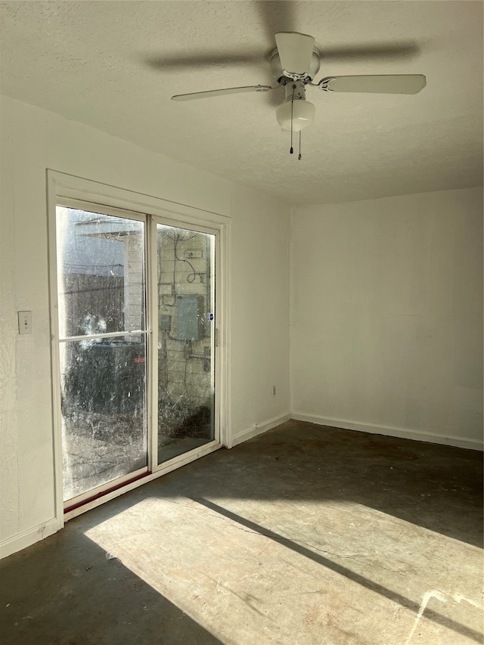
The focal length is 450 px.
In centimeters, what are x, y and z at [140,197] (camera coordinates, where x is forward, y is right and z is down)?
(333, -75, -92)

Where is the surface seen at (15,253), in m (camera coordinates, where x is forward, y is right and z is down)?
(2.55, -1.29, -0.39)

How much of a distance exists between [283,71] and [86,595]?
8.80ft

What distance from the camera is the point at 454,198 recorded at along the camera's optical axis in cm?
446

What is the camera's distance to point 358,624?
2057 mm

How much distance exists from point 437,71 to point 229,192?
2342mm

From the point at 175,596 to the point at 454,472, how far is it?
2.62 metres

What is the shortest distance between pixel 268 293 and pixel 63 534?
3055 millimetres

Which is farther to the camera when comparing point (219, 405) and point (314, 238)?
point (314, 238)

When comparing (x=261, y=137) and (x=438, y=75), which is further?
(x=261, y=137)

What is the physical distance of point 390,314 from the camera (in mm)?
4852

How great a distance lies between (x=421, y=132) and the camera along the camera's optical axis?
3000mm

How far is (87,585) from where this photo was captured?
7.64 ft

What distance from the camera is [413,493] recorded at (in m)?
3.38

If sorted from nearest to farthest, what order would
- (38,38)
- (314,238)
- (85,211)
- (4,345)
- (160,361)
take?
(38,38)
(4,345)
(85,211)
(160,361)
(314,238)

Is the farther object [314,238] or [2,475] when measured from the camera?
[314,238]

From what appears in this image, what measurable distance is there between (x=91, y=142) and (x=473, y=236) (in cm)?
356

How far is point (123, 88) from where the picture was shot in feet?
7.84

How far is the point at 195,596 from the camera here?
2.24 metres

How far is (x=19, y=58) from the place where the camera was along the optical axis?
208 centimetres

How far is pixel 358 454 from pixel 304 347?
151 centimetres

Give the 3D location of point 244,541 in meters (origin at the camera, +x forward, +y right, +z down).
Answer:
(2.74, 0.02, 1.34)

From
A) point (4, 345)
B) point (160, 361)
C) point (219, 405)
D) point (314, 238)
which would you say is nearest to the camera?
point (4, 345)
